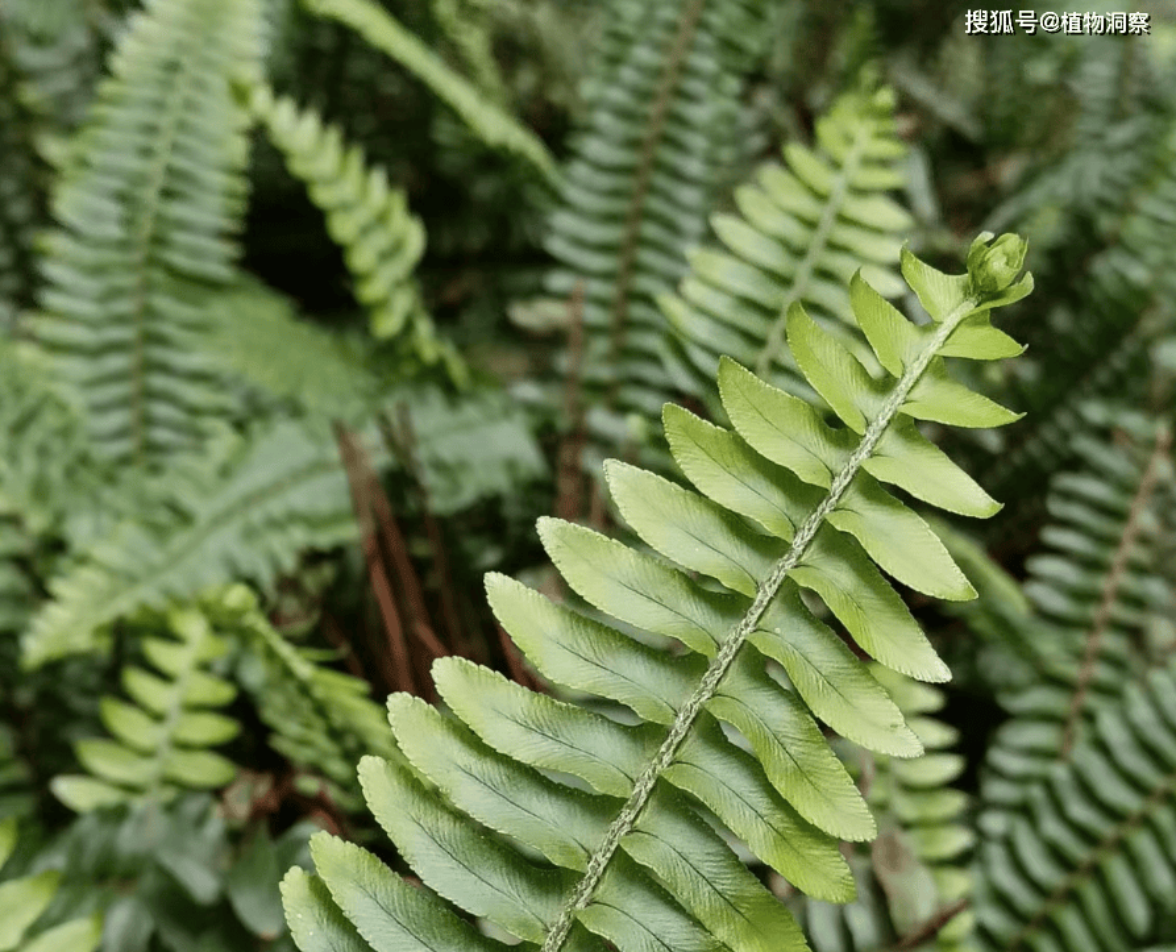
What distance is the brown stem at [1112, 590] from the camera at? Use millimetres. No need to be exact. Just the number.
642
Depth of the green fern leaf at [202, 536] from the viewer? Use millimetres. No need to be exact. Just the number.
584
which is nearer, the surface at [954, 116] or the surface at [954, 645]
surface at [954, 645]
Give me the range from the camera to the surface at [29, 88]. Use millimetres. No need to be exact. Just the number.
708
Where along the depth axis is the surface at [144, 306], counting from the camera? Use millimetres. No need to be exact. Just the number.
642
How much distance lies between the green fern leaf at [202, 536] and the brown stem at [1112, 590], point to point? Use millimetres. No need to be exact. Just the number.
368
